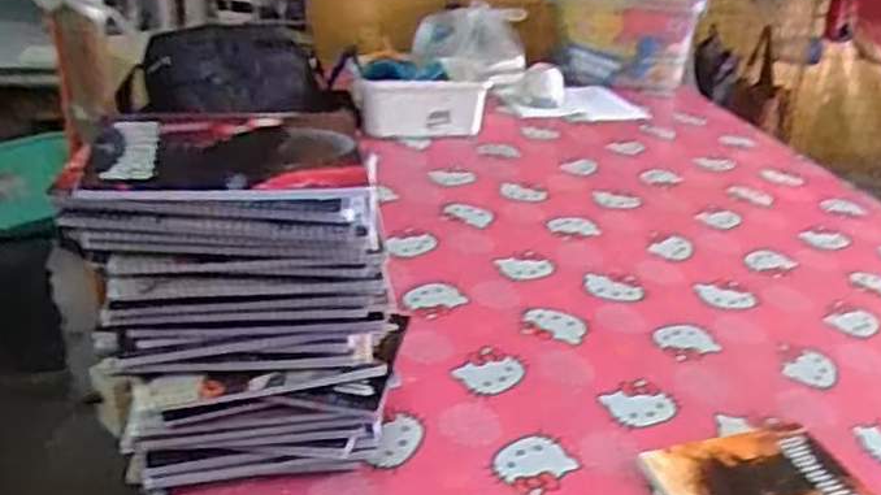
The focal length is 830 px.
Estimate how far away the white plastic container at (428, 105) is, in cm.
149.5
